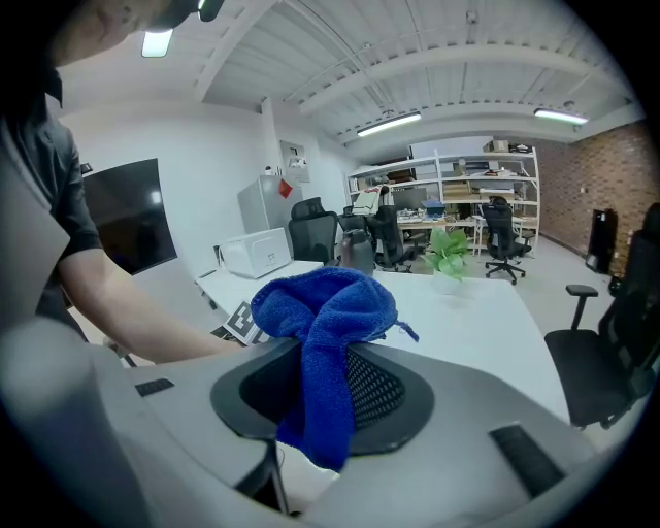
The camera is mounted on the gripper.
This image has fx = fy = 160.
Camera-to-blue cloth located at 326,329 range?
Around 9.2 cm.
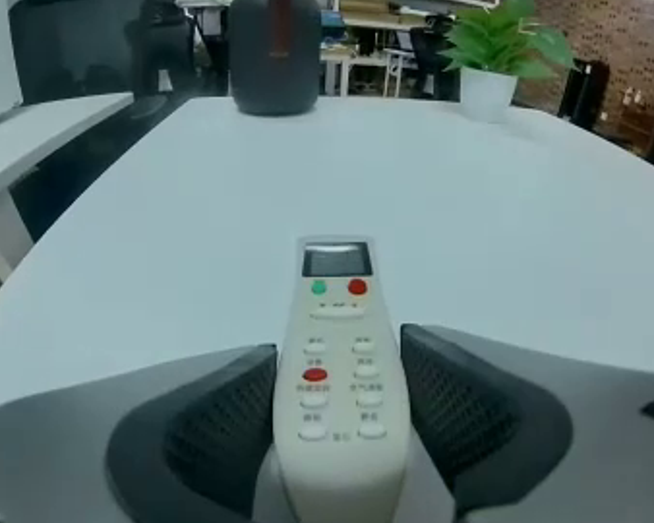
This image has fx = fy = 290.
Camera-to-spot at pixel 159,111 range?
Around 52.0 cm.
